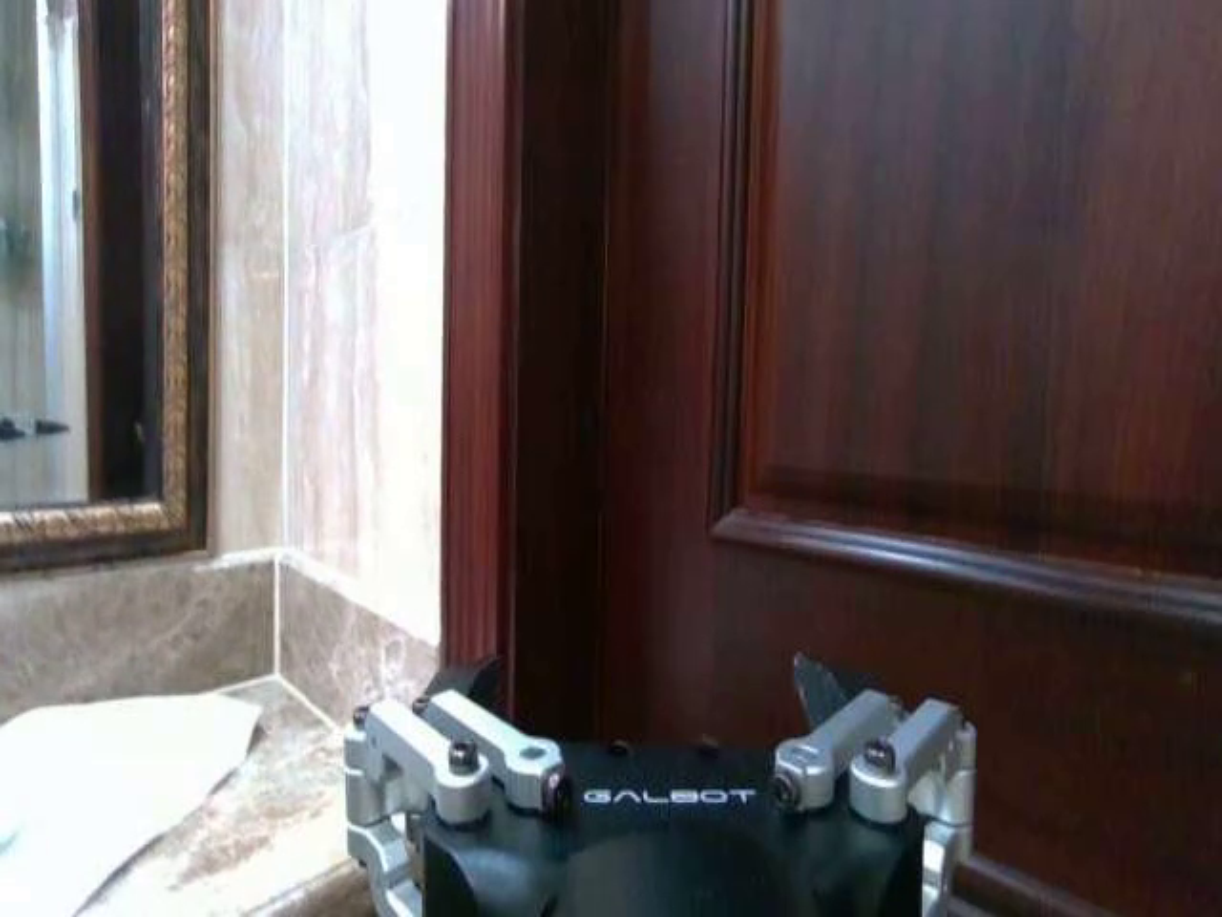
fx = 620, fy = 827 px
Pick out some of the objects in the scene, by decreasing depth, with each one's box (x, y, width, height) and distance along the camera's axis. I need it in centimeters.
- white paper sheet: [0, 695, 260, 222]; 51.0 cm
- brown wooden door: [596, 0, 626, 913]; 38.4 cm

